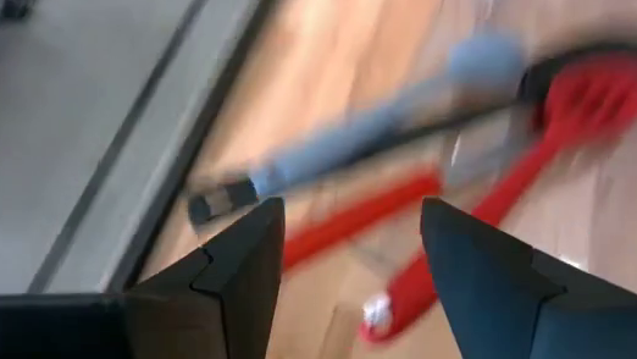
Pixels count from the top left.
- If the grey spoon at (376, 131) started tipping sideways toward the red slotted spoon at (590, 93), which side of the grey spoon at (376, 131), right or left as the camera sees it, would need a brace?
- right
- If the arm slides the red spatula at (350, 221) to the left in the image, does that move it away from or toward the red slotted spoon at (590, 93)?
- away from
